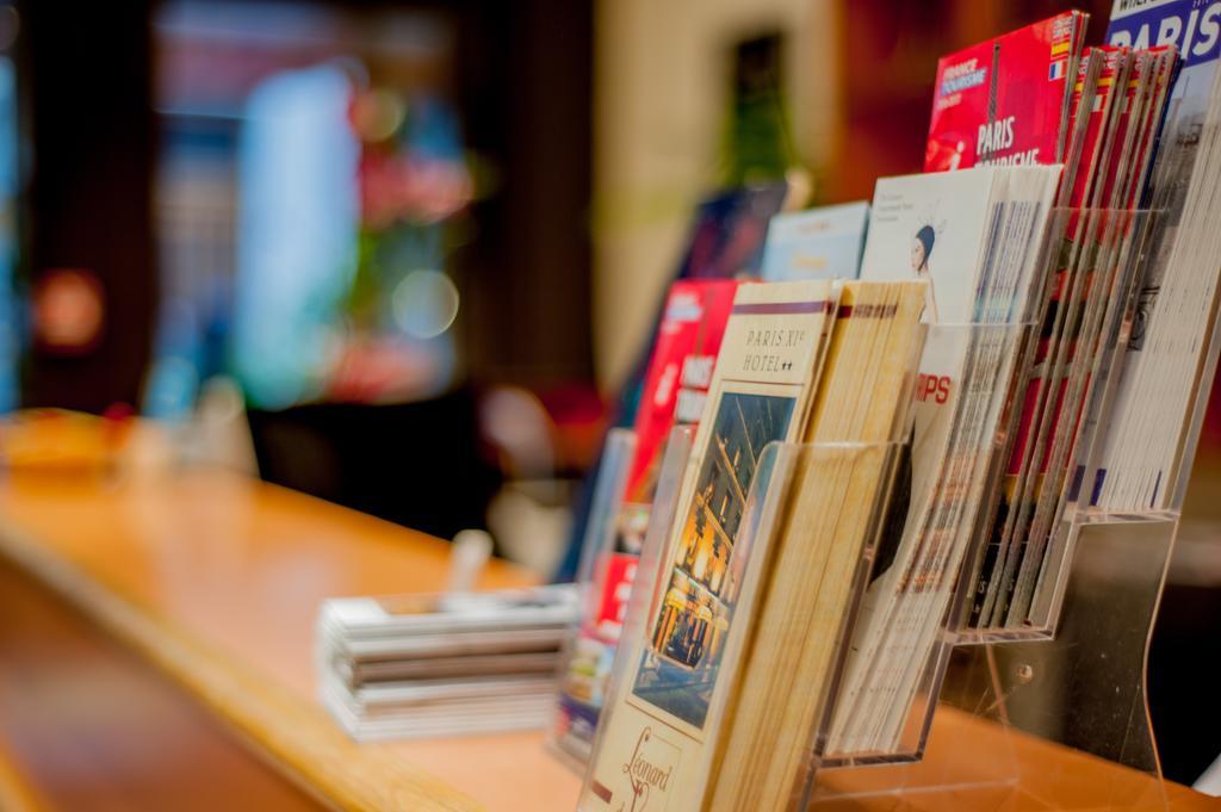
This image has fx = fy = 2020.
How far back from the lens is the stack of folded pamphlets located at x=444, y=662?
35.2 inches.
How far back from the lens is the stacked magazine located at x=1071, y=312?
26.8 inches.
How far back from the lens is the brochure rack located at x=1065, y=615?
27.9 inches.
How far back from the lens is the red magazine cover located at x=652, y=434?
33.5 inches.
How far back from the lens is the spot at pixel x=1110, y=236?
26.8 inches.
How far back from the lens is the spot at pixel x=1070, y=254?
26.7 inches.
